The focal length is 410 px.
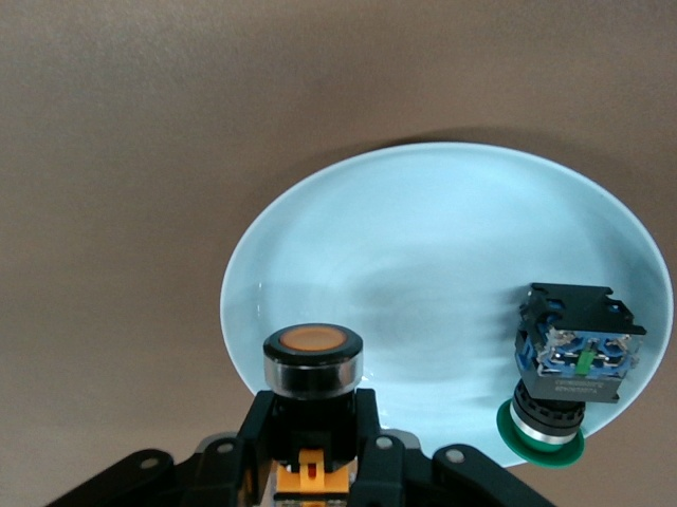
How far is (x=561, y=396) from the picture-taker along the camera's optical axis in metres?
0.16

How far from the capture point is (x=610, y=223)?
14.4 cm

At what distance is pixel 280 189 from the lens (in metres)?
0.16

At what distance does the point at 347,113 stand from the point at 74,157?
11.6cm

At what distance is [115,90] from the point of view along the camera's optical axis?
15.1 centimetres

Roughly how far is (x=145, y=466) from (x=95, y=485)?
11mm

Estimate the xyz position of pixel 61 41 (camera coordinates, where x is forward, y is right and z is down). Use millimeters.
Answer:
(144, -99, -77)

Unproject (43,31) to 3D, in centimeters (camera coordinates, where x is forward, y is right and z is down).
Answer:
(14.3, -10.4, -8.0)

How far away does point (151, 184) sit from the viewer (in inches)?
6.70

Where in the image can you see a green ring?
(541, 452)

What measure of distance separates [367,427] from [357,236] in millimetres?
73

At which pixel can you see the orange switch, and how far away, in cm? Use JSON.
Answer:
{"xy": [313, 354], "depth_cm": 13.3}

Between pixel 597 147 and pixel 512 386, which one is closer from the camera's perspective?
pixel 597 147

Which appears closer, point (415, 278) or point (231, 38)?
point (231, 38)

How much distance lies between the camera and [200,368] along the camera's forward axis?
0.756 feet

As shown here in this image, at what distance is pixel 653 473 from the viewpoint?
229mm

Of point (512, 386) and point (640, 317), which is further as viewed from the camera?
point (512, 386)

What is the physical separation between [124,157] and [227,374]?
0.416 feet

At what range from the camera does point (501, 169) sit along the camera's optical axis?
0.459 feet

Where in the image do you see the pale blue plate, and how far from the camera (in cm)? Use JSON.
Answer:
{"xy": [423, 243], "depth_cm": 16.5}
